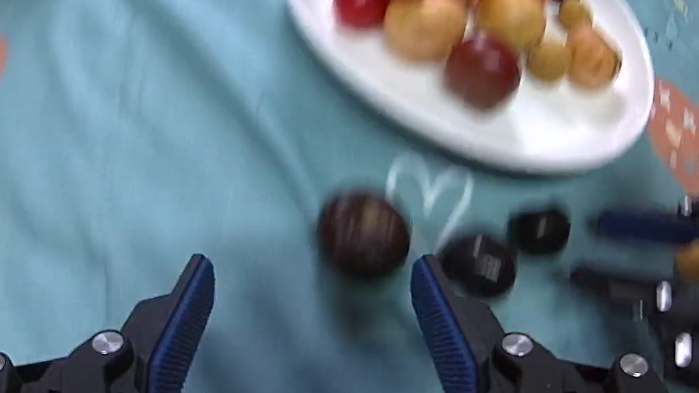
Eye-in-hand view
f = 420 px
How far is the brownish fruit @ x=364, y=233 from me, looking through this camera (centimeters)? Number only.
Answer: 16.9
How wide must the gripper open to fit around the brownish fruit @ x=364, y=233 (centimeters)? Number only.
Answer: 4.0
